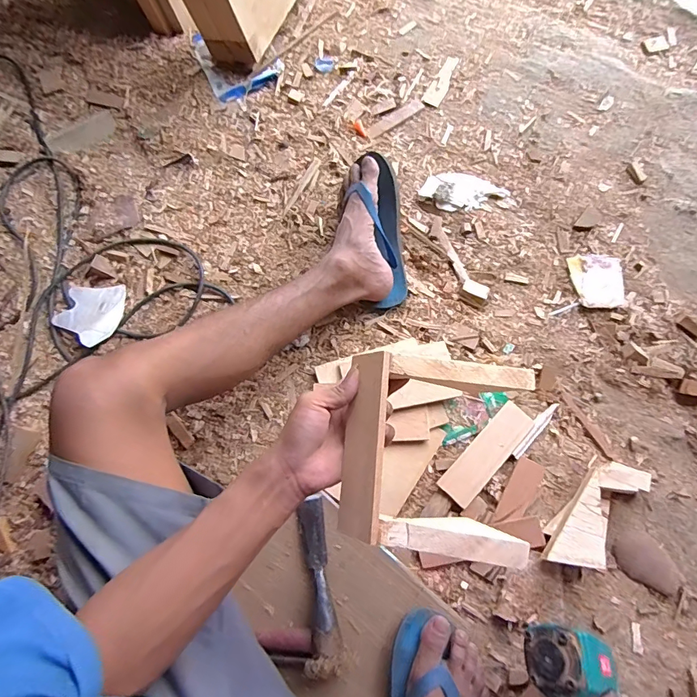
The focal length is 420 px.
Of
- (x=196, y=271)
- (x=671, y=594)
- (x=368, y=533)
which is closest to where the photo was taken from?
(x=368, y=533)

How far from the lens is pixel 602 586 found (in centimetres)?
55.8

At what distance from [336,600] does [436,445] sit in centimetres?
24.0

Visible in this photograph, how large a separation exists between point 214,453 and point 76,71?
0.86 metres

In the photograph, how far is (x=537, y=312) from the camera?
0.69m

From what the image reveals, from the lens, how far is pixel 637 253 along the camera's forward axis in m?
0.72

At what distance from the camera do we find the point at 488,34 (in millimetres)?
874

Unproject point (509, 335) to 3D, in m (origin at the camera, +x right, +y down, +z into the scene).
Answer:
(0.258, -0.021, 0.678)

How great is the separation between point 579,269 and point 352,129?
0.49 metres

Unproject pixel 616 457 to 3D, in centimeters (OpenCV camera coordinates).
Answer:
(39.0, 15.9, 61.8)

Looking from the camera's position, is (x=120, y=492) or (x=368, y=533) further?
(x=120, y=492)

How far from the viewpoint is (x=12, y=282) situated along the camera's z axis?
764mm

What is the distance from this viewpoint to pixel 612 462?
1.950ft

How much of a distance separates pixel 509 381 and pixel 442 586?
32.5 cm

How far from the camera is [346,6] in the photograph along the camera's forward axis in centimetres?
93.1

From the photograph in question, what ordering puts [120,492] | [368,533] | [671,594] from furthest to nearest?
[671,594] > [120,492] > [368,533]

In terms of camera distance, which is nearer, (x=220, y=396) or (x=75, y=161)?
(x=220, y=396)

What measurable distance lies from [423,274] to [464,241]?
0.306 feet

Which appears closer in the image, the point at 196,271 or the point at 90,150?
the point at 196,271

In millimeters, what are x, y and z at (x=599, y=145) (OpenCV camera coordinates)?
(462, -373, 779)

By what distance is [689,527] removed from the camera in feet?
1.90

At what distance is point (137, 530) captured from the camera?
1.410ft

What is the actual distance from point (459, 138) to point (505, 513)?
66.7cm
